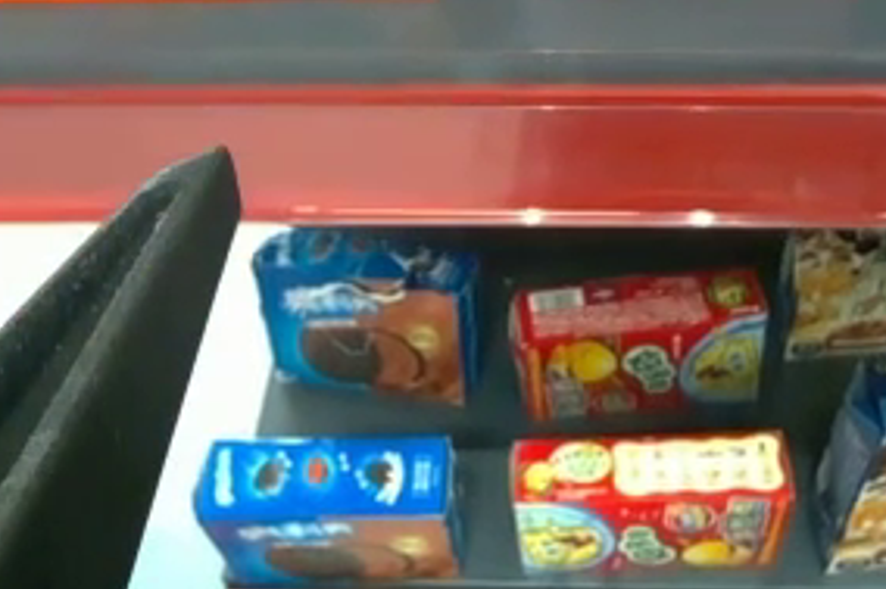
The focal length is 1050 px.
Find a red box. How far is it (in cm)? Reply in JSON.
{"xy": [666, 500], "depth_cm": 53.3}
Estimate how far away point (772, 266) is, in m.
0.64
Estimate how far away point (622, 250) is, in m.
0.65
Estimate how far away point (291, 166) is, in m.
0.29
